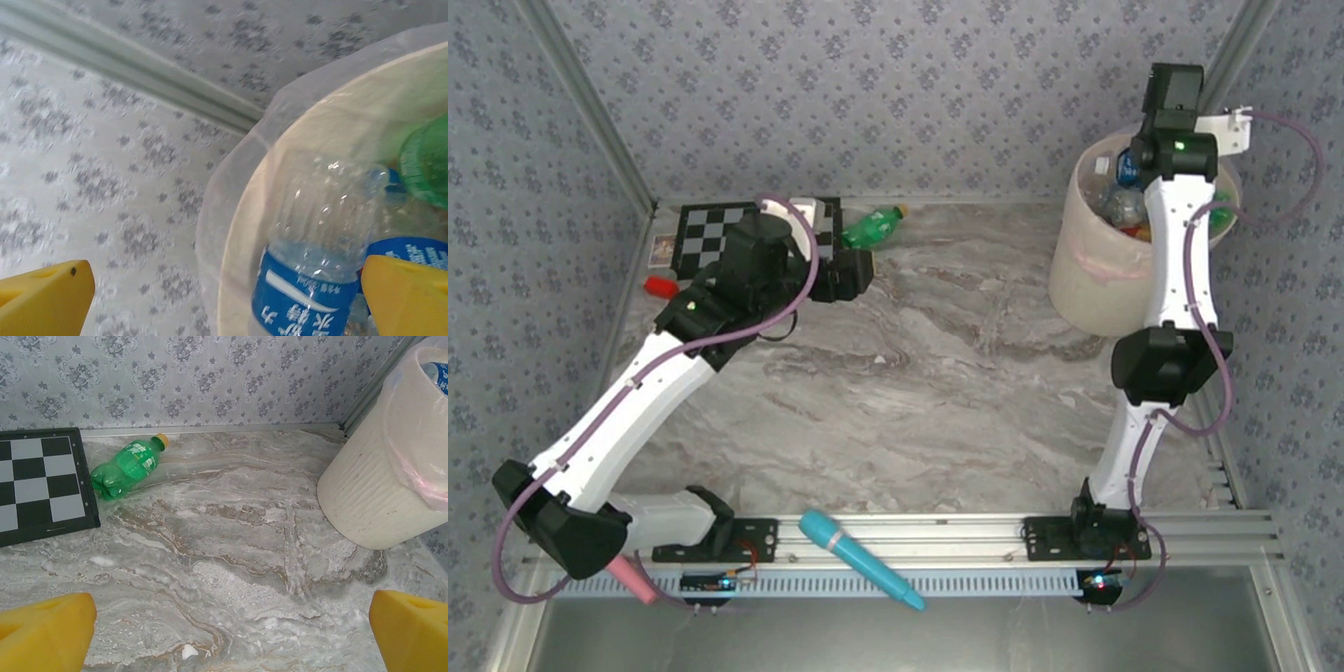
Along the approach direction, how far is the checkerboard @ (35, 483) past the fingertips (cm)? Just the number. 29.8
The checkerboard @ (35, 483) on the left side of the tool? yes
